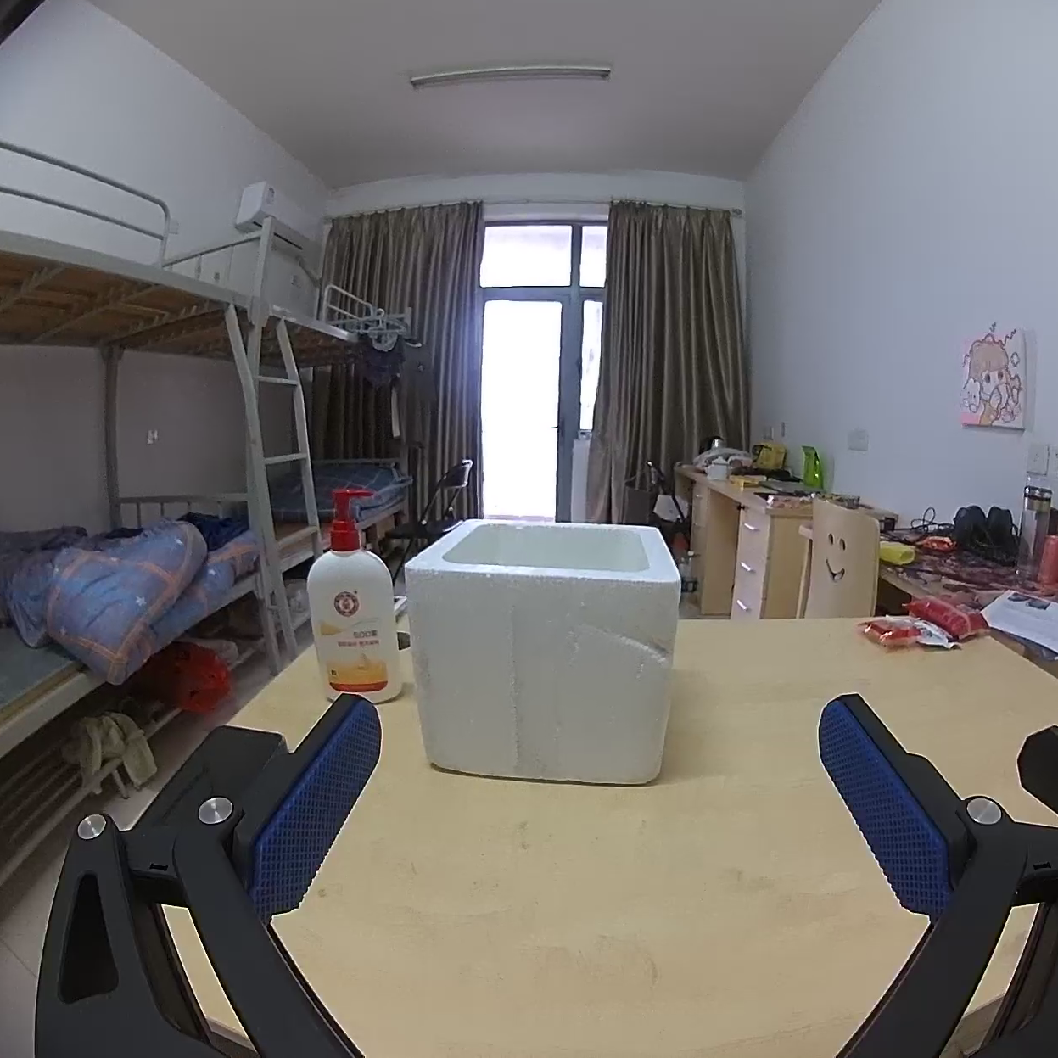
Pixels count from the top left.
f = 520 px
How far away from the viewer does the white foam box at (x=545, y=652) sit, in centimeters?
Approx. 31.8 cm.
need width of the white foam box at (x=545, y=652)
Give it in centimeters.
Approx. 16.8 cm.
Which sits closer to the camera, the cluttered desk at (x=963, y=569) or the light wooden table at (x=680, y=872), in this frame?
The light wooden table.
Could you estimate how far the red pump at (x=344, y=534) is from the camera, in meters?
Approx. 0.395 m.
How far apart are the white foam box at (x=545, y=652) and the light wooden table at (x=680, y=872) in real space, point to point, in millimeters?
Approx. 160 mm.
